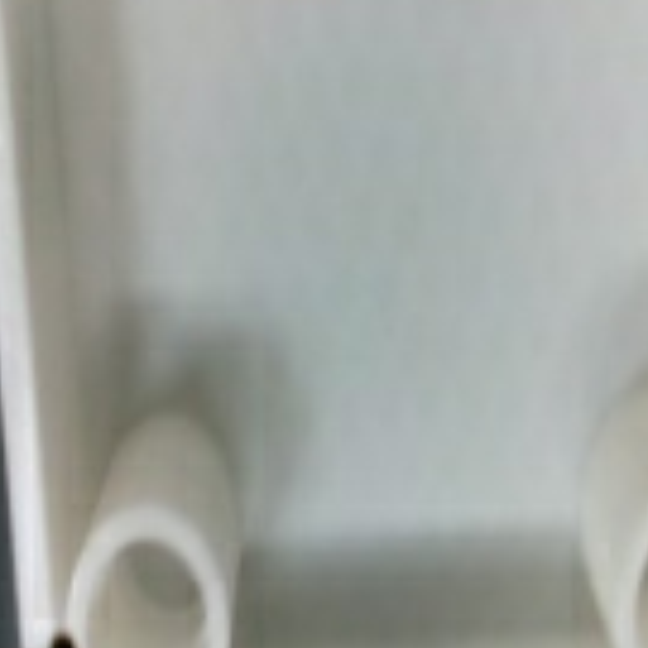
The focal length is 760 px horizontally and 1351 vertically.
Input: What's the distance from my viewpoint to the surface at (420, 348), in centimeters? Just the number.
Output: 18
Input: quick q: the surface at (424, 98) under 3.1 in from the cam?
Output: Nope
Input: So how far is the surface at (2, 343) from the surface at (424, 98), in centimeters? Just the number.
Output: 9
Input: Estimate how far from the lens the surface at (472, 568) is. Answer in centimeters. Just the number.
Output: 19
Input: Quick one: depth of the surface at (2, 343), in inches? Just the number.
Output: 6
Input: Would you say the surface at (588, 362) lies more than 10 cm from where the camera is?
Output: Yep
